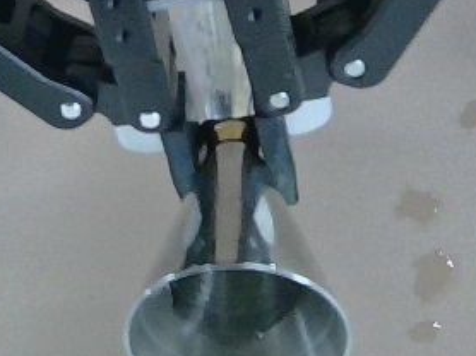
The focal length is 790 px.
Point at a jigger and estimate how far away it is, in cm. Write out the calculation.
Location: (235, 307)
Endpoints: (125, 330), (302, 240)
Size in pixels = √((302 − 125)² + (330 − 240)²) = 199 px
Physical size ≈ 4.3 cm
Distance from the camera = focal length × physical size / size in pixels = 790 × 4.3 / 199 = 17.1 cm
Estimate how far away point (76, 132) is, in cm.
38.9
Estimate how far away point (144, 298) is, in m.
0.170
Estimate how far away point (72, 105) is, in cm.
18.9
